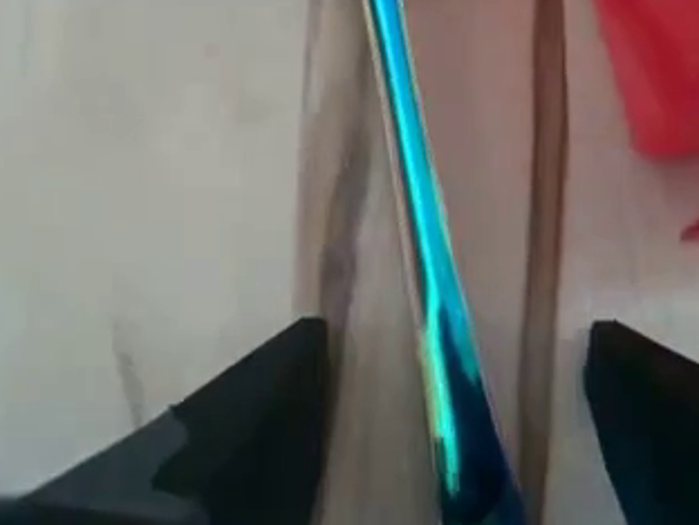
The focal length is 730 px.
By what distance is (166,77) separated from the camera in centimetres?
12.1

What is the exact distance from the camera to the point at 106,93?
12.2 cm

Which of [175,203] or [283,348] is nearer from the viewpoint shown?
[283,348]

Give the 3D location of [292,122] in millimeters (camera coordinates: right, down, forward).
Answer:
(-9, -23, 117)

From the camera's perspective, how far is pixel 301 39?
0.395ft

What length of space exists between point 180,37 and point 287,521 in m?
0.08

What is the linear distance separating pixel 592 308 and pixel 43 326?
84 millimetres

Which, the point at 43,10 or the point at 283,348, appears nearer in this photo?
the point at 283,348

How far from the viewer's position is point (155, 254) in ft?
0.38

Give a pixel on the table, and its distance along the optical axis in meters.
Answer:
(19, 164), 0.121 meters

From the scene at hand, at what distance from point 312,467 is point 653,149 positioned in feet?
0.23

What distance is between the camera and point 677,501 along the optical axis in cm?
7.8

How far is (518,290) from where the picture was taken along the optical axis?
109 mm

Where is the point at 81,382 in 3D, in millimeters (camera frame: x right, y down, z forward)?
(-40, 18, 113)

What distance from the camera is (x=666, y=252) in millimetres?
108

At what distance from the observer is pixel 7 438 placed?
11.3 centimetres

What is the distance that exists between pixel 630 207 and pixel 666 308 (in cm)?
1.6

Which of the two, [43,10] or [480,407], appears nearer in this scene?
[480,407]

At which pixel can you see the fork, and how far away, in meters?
(411, 212), 0.107 meters
